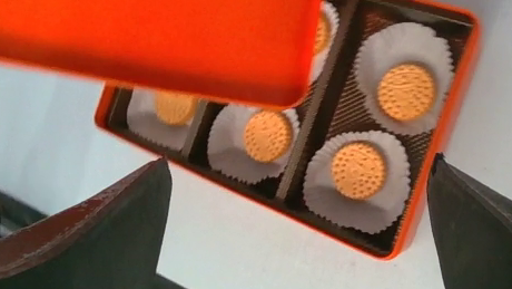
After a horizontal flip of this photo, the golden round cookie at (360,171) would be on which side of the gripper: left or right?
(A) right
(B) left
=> (B) left
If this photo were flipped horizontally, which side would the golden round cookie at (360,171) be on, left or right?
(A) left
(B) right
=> (A) left
